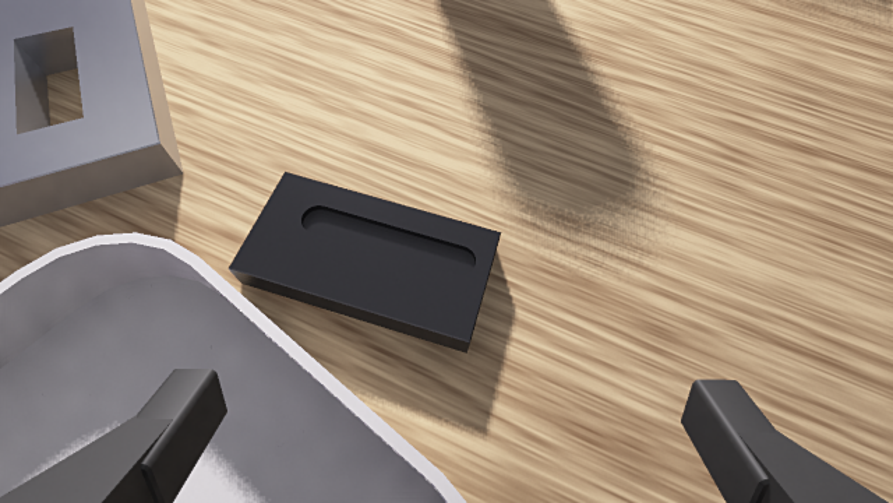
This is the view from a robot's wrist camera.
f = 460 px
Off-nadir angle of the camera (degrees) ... 27
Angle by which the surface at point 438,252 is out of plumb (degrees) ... 89
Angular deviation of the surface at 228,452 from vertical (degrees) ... 90
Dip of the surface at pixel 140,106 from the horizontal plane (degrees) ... 0
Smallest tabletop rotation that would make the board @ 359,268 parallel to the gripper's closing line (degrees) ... 16
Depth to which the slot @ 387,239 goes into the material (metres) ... 0.003
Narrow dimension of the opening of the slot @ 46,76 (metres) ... 0.025
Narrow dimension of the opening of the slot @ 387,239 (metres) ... 0.013
